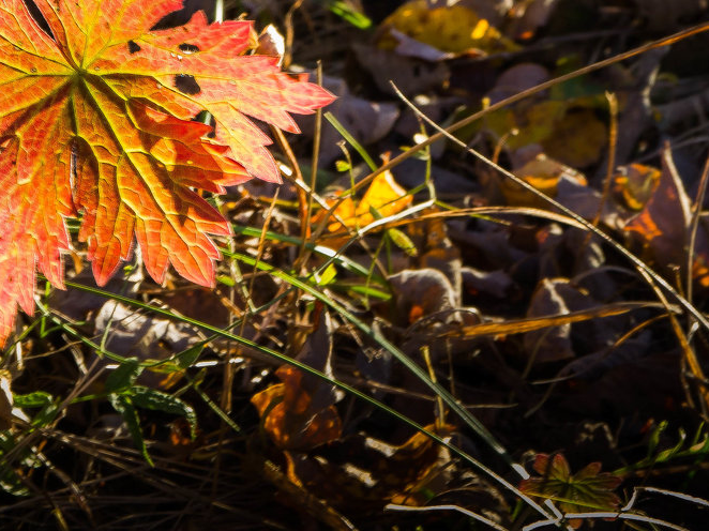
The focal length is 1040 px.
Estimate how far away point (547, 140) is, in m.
0.32
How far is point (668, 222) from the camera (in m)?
0.28
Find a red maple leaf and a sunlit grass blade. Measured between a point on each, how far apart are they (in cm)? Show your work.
Red maple leaf: at (75, 106), depth ≈ 21.6 cm
Sunlit grass blade: at (326, 379), depth ≈ 21.7 cm
Offset across the image ≈ 7.8 cm
Depth offset = 21.7 - 21.6 = 0.1 cm
Straight-line distance = sqrt(offset across the image^2 + depth offset^2) = sqrt(7.8^2 + 0.1^2) = 7.8 cm
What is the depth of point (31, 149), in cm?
21.1
